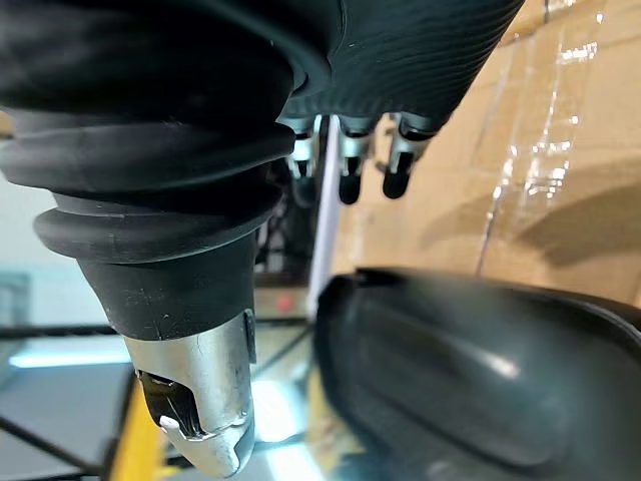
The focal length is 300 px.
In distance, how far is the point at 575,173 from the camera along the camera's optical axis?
15.5 cm

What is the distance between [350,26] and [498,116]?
6.48 inches

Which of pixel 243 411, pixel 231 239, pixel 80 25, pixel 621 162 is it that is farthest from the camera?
pixel 621 162

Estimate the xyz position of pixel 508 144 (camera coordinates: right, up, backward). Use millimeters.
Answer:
(120, 65, -185)

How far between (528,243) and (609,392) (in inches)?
3.27

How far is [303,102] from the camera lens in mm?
95

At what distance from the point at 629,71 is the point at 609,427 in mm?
165

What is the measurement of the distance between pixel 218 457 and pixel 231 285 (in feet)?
0.195

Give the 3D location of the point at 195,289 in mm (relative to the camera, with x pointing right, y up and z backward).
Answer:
(-27, -9, -71)

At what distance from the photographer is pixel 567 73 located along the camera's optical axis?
6.05 inches

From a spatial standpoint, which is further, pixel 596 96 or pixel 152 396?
pixel 596 96

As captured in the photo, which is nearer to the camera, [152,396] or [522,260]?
[152,396]

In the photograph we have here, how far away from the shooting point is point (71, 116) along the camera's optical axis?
1.72 inches

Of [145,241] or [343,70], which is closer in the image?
[145,241]

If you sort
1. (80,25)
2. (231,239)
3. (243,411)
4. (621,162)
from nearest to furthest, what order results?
1. (80,25)
2. (231,239)
3. (243,411)
4. (621,162)

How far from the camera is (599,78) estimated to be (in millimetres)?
141

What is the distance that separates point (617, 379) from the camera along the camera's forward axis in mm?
136

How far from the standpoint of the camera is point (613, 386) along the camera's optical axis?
0.452 ft

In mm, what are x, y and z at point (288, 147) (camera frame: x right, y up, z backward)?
(-5, 23, -68)

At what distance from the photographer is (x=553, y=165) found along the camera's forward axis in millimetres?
164

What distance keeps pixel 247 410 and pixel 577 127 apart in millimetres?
201

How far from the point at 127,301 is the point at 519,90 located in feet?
0.728

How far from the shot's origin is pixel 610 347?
0.140m
